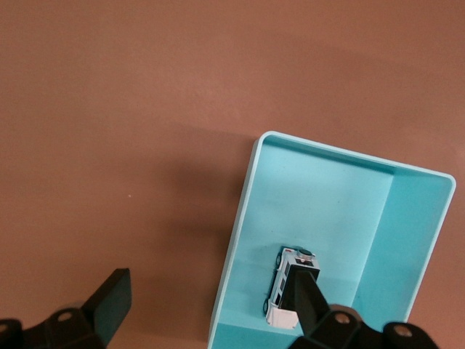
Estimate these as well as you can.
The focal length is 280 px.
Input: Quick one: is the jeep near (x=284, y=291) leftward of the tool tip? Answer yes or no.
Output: no
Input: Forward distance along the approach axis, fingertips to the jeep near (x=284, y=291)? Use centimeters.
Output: 21.3
